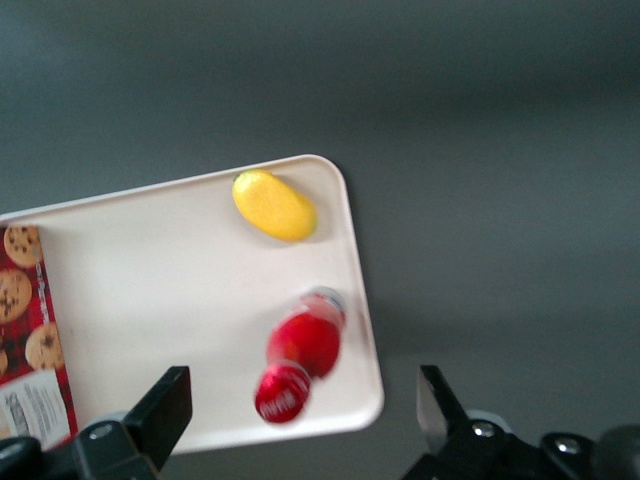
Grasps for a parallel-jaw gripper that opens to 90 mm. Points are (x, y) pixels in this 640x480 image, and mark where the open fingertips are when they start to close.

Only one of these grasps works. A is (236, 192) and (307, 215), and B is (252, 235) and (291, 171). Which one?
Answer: B

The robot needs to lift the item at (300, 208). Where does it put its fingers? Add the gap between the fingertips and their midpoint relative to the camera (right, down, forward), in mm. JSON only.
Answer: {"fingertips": [[255, 236], [297, 178]], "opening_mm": 68, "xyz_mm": [-45, -31, 361]}

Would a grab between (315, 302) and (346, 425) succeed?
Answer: No

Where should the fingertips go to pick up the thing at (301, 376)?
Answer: [[249, 362], [328, 393]]

